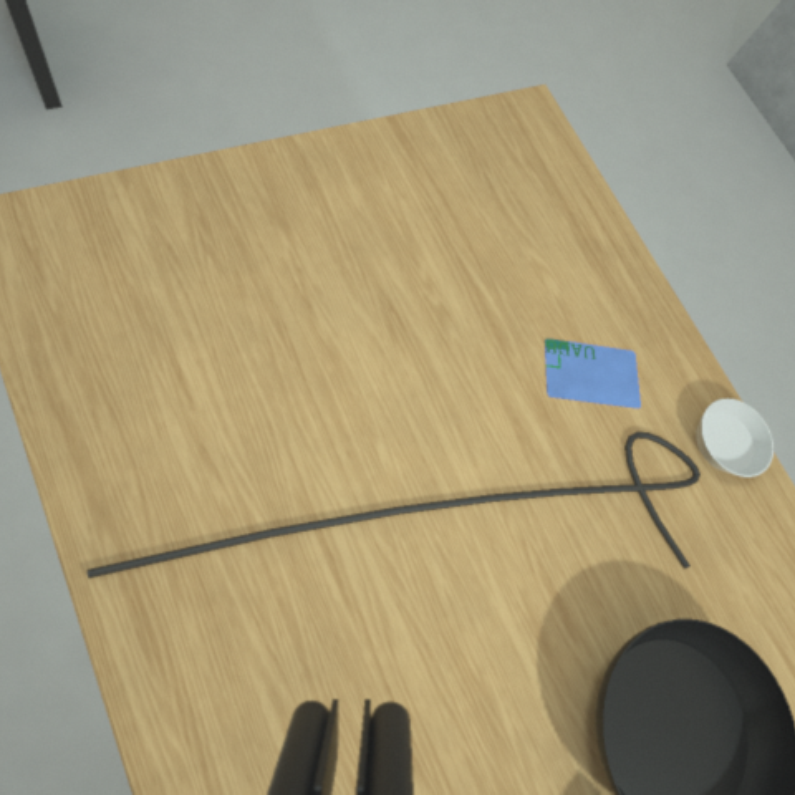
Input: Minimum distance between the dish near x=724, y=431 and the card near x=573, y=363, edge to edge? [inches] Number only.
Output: 1.9
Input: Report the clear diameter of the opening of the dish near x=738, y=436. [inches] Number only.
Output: 2.6
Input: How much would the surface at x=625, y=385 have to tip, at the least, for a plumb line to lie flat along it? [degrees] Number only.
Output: 90
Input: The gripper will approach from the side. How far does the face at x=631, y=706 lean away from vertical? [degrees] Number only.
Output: 90
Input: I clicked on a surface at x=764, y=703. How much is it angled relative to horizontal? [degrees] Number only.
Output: 66
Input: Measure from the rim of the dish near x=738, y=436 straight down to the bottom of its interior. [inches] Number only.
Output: 0.5
